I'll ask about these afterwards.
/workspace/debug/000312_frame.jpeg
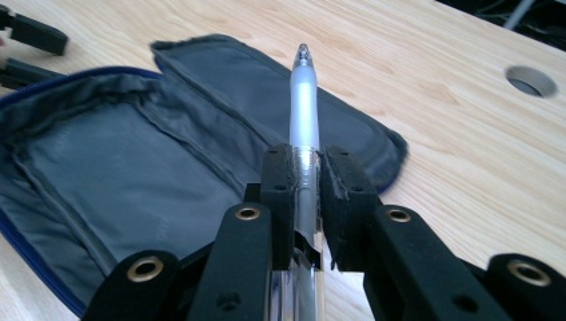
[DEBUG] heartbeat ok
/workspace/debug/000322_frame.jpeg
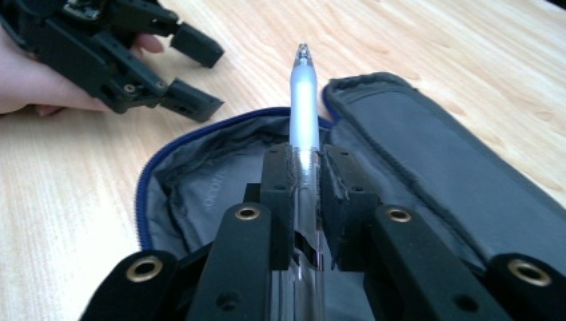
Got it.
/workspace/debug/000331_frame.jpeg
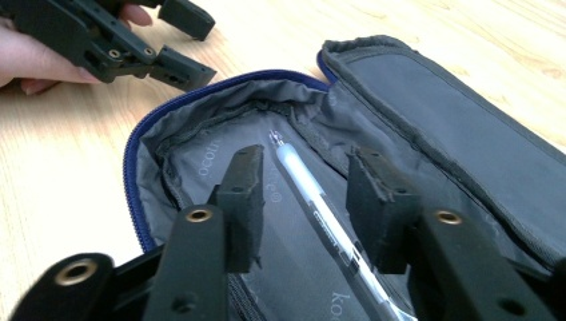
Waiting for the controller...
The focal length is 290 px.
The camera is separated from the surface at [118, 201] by 173 mm.
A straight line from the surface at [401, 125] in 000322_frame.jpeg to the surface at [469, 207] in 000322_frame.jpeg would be 69 mm long.
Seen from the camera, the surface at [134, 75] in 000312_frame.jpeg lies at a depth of 233 mm.
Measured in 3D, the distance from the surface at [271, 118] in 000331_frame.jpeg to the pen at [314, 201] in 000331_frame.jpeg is 68 mm.
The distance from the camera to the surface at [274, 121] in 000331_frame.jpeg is 196 mm.
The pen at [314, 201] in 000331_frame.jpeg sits 160 mm from the camera.
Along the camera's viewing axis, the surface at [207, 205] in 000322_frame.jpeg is 175 mm out.
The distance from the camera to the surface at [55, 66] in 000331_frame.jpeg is 175 mm.
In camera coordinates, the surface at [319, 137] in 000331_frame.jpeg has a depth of 188 mm.
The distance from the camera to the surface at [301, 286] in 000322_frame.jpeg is 84 mm.
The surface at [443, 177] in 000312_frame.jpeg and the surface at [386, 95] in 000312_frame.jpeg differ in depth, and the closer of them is the surface at [443, 177] in 000312_frame.jpeg.
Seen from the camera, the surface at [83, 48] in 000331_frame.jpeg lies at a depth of 161 mm.
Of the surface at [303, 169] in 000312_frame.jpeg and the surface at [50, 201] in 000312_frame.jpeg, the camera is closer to the surface at [303, 169] in 000312_frame.jpeg.
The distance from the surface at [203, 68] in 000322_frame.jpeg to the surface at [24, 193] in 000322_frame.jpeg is 161 mm.
